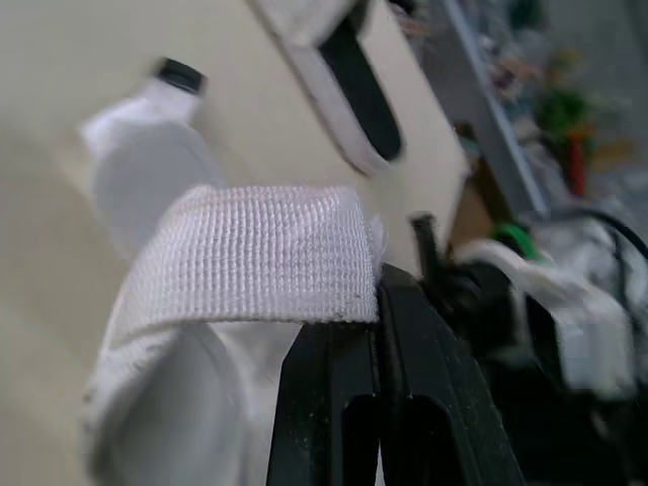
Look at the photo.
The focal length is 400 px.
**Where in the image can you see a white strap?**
(x=262, y=254)

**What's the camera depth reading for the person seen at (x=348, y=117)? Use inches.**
not in frame

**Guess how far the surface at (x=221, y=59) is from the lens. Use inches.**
8.8

